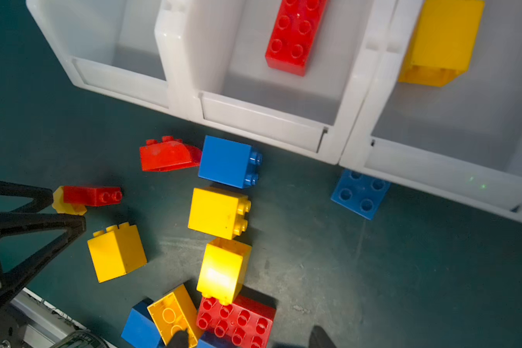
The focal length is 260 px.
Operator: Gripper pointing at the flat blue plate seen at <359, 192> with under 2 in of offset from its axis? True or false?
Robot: false
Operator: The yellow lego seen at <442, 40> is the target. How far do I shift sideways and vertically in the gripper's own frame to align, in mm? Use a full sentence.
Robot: To center the yellow lego seen at <442, 40> on the tool axis, the gripper moves 127 mm to the right and 95 mm up.
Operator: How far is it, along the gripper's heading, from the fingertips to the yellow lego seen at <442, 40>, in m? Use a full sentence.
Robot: The forward offset of the yellow lego seen at <442, 40> from the gripper's fingertips along the gripper's pointing direction is 0.124 m.
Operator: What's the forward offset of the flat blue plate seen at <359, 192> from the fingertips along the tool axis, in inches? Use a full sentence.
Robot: The forward offset of the flat blue plate seen at <359, 192> from the gripper's fingertips along the gripper's pointing direction is 4.4 in.
